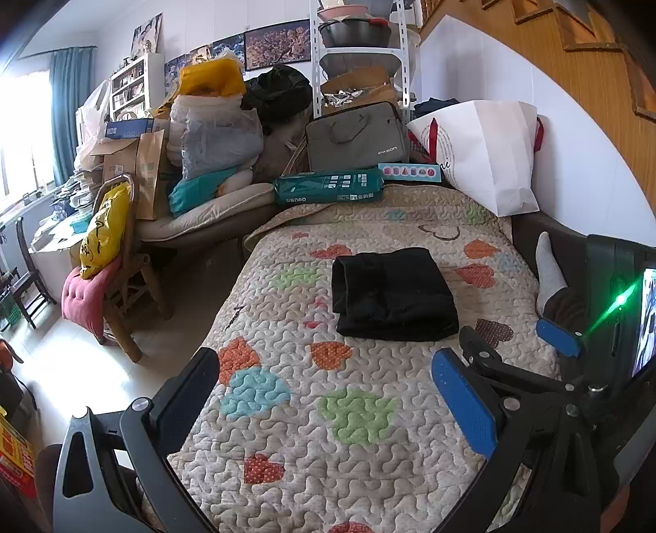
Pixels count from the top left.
I need to know which is nearer the camera, the point at (x=371, y=156) or the heart-patterned quilt at (x=340, y=414). That would be the heart-patterned quilt at (x=340, y=414).
Which is at a greater distance from the camera, the point at (x=483, y=277) or the point at (x=401, y=217)? The point at (x=401, y=217) is deeper.
So how far is the point at (x=382, y=461) from the heart-patterned quilt at (x=340, y=414)? It's about 0.079 m.
Please give distance of the point at (x=401, y=217) from the point at (x=435, y=228). roughly 0.110 m
Please tell me the depth of the point at (x=382, y=461) as seen from the camera. Maybe 0.212 m.
